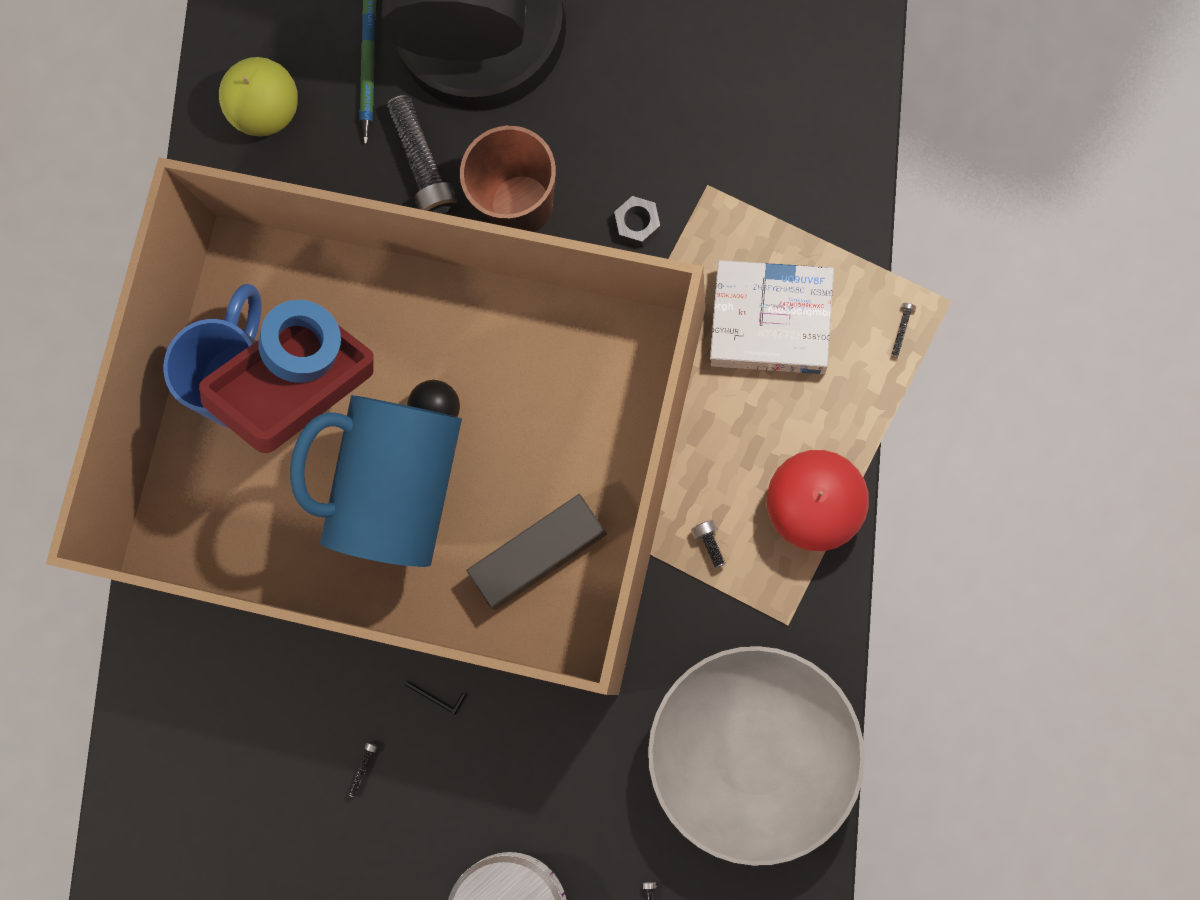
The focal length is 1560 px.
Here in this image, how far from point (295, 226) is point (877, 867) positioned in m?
0.973

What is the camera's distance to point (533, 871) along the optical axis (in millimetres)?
1109

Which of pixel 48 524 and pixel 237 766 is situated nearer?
pixel 237 766

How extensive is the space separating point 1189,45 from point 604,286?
3.330 feet

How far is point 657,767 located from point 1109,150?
3.505 ft

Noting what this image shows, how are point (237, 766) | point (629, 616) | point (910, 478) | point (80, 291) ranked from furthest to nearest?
1. point (80, 291)
2. point (910, 478)
3. point (237, 766)
4. point (629, 616)

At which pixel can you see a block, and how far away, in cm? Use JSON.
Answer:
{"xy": [536, 552], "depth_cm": 114.7}

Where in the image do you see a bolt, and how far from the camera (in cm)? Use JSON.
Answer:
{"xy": [421, 159], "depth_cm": 121.0}

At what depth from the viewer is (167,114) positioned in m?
1.921

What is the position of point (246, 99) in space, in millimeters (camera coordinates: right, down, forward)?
(-271, -269, 1197)

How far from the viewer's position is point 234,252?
48.45 inches

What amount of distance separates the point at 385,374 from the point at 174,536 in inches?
8.02

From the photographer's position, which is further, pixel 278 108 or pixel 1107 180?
pixel 1107 180

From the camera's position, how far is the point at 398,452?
1.081m

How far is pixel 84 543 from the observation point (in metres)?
1.123

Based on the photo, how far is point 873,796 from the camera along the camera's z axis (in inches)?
68.03

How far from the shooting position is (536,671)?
1044mm

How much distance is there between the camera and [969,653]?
174.4 cm

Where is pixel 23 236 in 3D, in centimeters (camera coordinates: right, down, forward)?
(-70.5, -26.1, 191.1)
